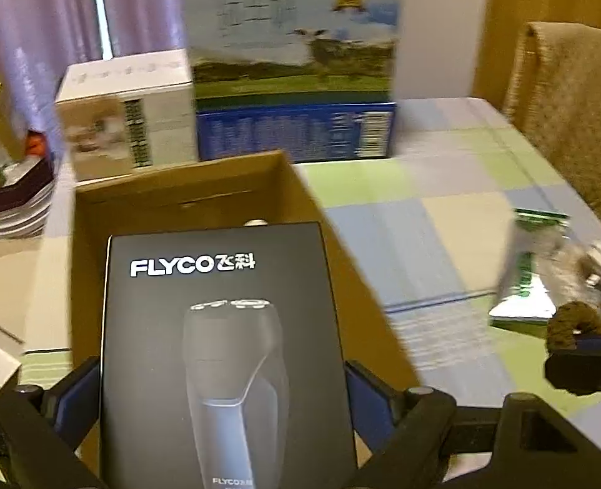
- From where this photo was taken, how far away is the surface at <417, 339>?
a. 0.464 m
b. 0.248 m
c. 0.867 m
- a.
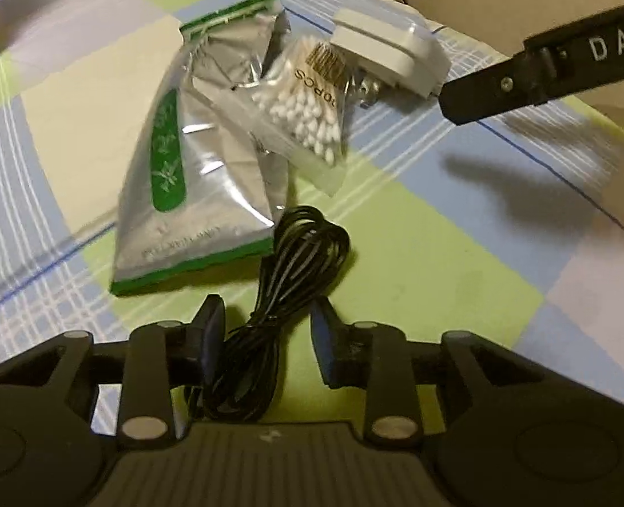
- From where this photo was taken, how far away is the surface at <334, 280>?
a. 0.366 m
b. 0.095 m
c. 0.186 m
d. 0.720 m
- c.
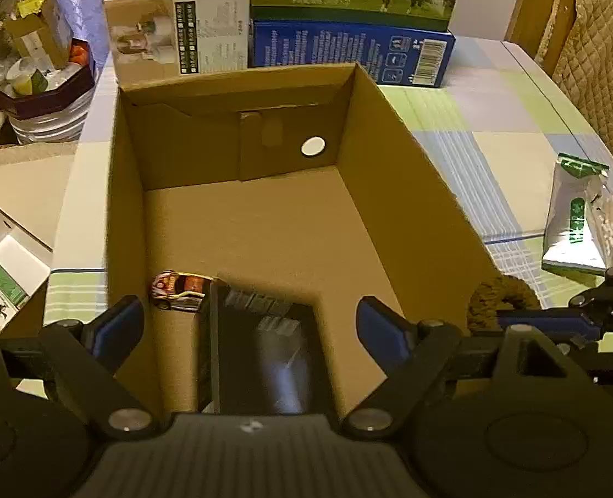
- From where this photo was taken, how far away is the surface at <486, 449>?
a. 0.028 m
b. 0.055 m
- b.
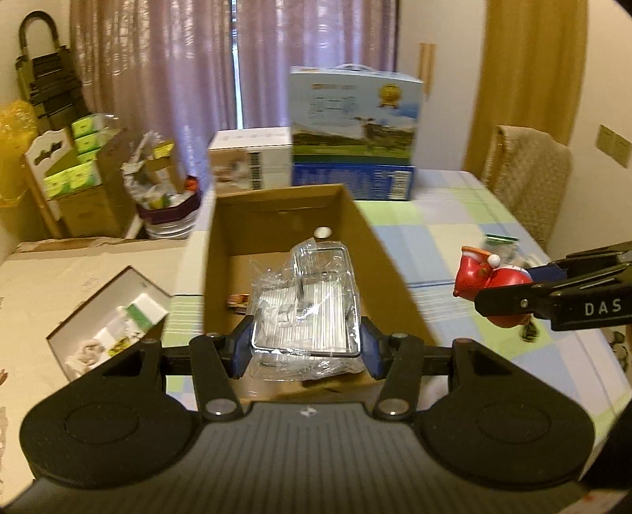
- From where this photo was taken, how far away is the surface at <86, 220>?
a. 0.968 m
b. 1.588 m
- a.
